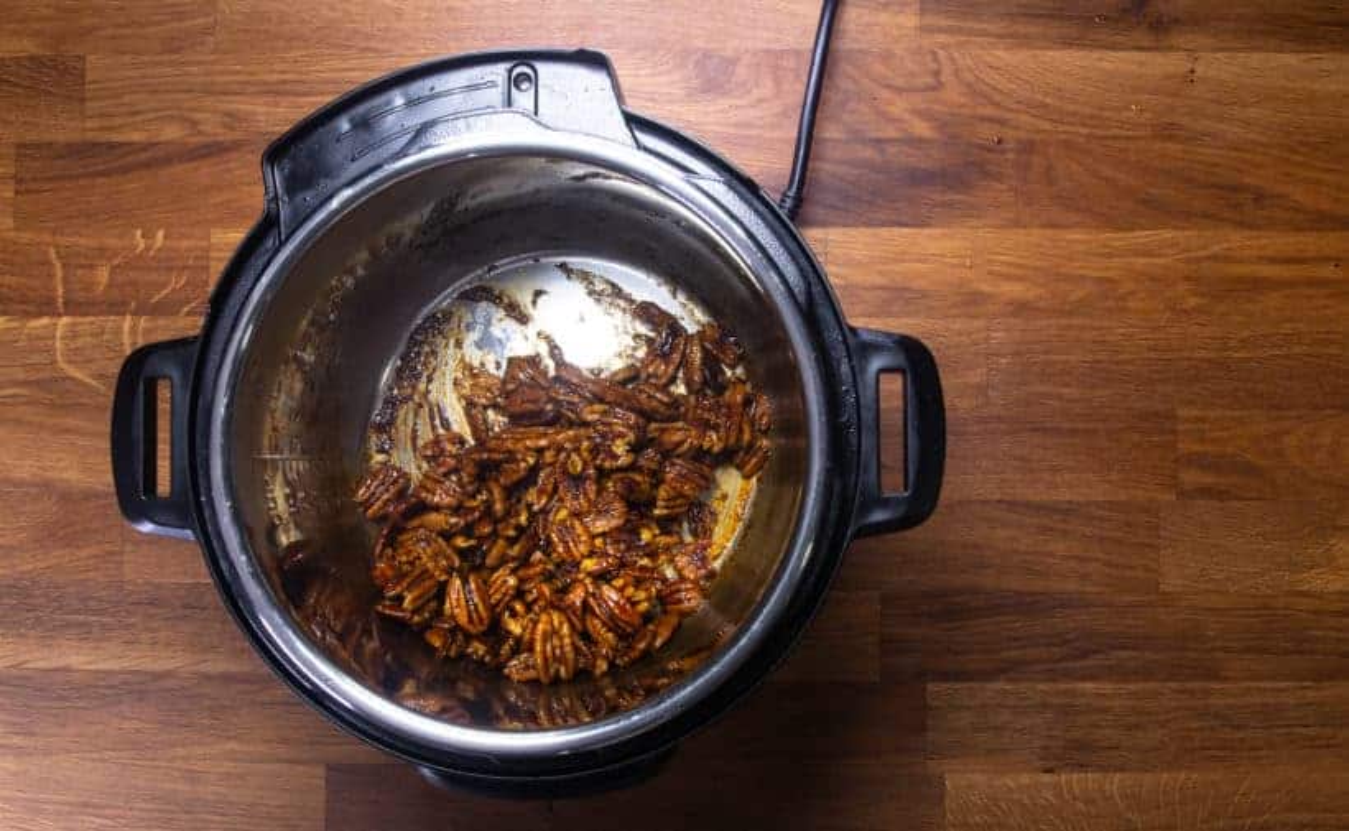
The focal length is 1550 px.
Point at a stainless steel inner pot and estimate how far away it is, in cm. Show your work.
Location: (344, 379)
Endpoints: (344, 705), (621, 147)
Size in pixels = √((621 - 344)² + (705 - 147)²) = 623 px
Physical size ≈ 25.6 cm
Distance = focal length · physical size / size in pixels = 1550 · 25.6 / 623 = 63.7 cm
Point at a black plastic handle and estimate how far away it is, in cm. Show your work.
Location: (915, 431)
Endpoints: (897, 334), (900, 529)
Size in pixels = √((900 - 897)² + (529 - 334)²) = 195 px
Physical size ≈ 7.5 cm
Distance = focal length · physical size / size in pixels = 1550 · 7.5 / 195 = 59.6 cm
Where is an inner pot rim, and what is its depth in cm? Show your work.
Location: (384, 708)
Endpoints: (334, 713), (714, 199)
Size in pixels = √((714 - 334)² + (713 - 199)²) = 639 px
Physical size ≈ 24.0 cm
Distance = focal length · physical size / size in pixels = 1550 · 24.0 / 639 = 58.2 cm
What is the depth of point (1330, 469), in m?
0.723
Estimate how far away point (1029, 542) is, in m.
0.715
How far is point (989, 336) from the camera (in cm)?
71.3
